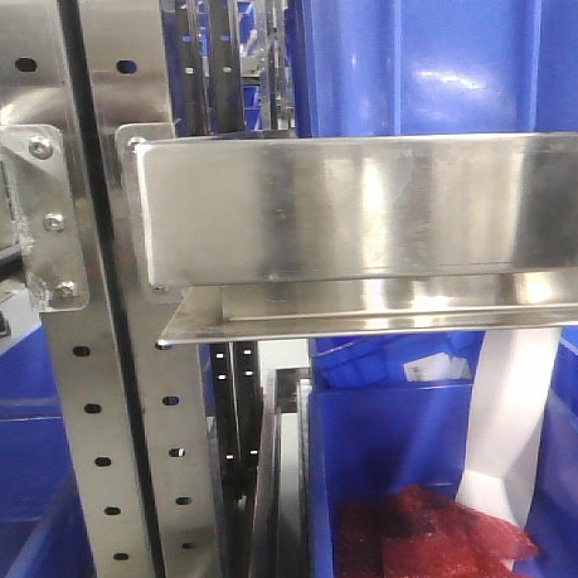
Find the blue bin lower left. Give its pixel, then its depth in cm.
(6, 498), 91.3 cm
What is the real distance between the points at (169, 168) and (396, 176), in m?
0.108
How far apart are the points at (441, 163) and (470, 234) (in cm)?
3.8
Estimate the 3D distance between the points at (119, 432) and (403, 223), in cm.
30.2
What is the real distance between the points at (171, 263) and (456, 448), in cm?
74.3
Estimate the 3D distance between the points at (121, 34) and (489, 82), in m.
0.230
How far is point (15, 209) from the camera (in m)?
0.409
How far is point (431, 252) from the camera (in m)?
0.310
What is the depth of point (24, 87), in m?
0.384
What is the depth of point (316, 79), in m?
0.327
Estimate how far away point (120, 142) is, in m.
0.408
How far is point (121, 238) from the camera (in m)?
0.433
